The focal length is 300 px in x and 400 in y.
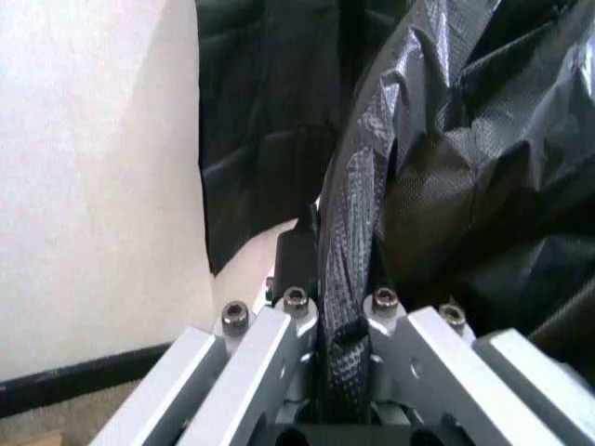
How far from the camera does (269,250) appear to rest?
19.43 inches

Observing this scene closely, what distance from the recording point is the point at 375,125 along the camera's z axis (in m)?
0.098

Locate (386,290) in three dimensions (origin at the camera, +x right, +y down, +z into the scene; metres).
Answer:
(0.027, 0.014, 0.090)

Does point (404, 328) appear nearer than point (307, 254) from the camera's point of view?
Yes

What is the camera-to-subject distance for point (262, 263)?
50.0 centimetres

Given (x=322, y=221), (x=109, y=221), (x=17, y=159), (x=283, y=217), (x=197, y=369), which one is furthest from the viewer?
(x=283, y=217)

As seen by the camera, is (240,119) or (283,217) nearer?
(240,119)

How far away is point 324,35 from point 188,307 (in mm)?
365

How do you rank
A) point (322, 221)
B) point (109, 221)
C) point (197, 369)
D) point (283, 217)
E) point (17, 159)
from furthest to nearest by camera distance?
point (283, 217) → point (109, 221) → point (17, 159) → point (322, 221) → point (197, 369)

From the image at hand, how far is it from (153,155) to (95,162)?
0.064 meters

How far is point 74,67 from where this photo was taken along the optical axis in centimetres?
30.3

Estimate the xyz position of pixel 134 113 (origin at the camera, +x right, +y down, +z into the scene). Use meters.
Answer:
(-0.185, -0.096, 0.340)

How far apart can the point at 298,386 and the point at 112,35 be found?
1.104 ft

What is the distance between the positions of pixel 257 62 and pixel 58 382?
0.468 m

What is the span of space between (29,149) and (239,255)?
0.892 feet

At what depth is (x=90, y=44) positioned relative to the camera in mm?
299

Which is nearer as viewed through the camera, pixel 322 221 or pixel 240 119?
pixel 322 221

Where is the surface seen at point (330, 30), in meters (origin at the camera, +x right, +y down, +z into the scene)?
(0.041, -0.175, 0.355)

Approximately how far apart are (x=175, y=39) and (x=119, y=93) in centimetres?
7.6

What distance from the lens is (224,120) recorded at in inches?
12.44

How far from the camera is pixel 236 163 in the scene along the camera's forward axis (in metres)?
0.355

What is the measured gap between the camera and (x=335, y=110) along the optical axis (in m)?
0.395

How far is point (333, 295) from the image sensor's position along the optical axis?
0.090 metres
